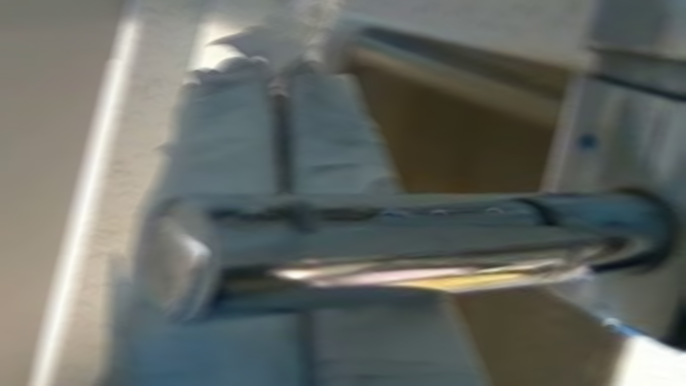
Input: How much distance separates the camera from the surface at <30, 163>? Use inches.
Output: 20.2 inches
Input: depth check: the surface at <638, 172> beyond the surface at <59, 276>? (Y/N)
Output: N
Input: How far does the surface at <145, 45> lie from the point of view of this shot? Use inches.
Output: 20.5 inches
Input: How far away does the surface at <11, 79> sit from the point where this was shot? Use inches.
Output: 19.5 inches
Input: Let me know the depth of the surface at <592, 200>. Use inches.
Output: 4.8 inches
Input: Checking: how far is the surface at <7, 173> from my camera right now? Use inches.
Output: 20.0 inches
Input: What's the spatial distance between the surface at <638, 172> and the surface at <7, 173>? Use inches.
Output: 18.1 inches
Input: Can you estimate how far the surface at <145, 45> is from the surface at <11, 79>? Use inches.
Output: 3.4 inches
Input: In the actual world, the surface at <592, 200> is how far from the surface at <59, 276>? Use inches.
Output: 18.8 inches
